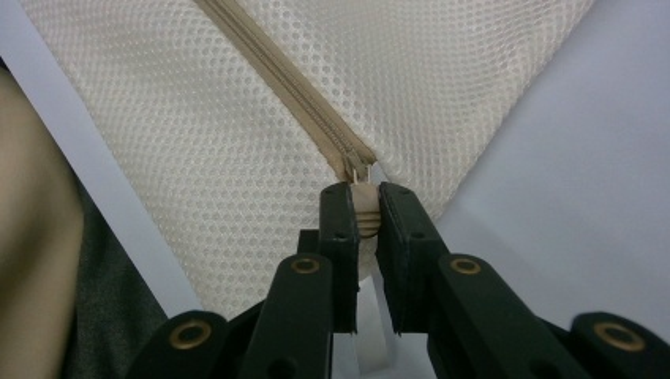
[request] In the actual world, point (604, 196) is how far from the tan zipper located at (286, 87)? Use centimetres.
[reply] About 13.0 cm, straight-line.
[request] How far does the camera sit from point (174, 237)? Use centimetres.
[reply] Estimated at 10.7 cm.
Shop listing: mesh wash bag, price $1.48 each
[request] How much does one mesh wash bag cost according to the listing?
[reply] $1.48
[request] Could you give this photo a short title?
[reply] Gripper holding a zipper pull
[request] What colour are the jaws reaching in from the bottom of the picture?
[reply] The jaws are black.
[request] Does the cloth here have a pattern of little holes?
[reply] Yes, the cloth is covered in little holes.
